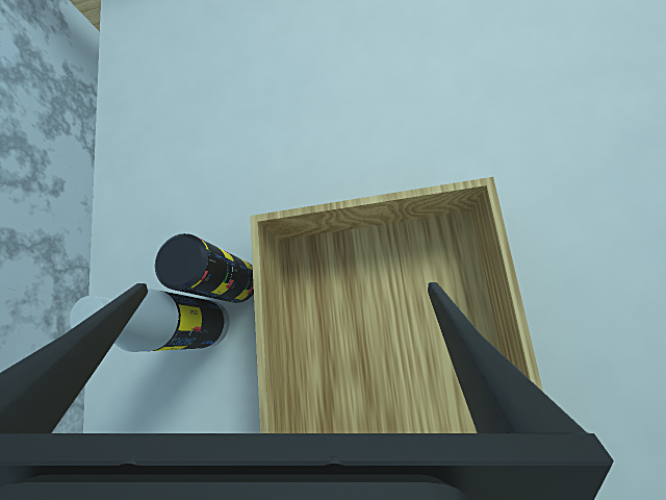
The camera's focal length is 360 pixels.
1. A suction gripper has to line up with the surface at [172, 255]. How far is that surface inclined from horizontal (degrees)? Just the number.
0
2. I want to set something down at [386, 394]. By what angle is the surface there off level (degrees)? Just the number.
0
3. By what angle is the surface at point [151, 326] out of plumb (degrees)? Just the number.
23
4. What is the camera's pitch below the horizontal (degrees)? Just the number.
74
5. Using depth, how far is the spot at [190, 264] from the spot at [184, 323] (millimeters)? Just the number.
66
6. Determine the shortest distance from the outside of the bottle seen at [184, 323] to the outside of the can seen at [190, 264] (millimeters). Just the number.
9
